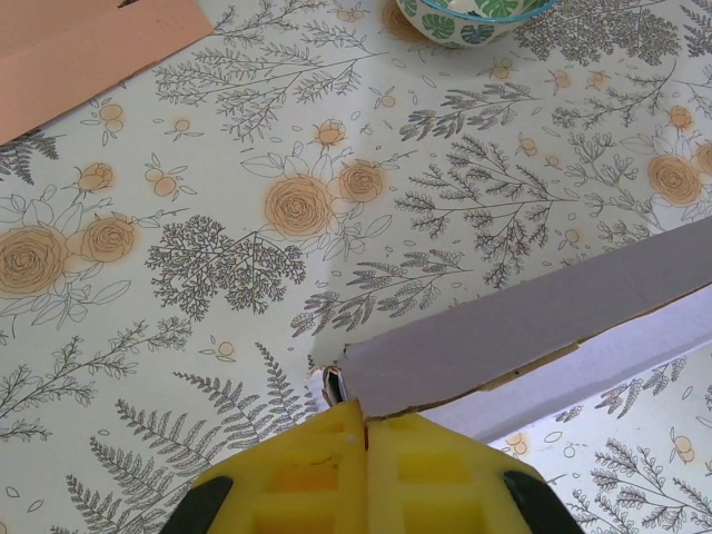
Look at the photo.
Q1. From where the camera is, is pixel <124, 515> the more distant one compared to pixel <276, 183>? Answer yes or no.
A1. no

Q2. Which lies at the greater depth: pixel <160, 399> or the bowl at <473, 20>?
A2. the bowl at <473, 20>

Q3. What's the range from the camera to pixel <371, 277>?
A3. ~9.8 inches

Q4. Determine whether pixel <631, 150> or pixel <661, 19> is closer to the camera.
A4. pixel <631, 150>

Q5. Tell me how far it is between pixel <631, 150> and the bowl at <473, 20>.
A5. ~5.9 inches

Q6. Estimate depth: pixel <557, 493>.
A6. ~8.9 inches

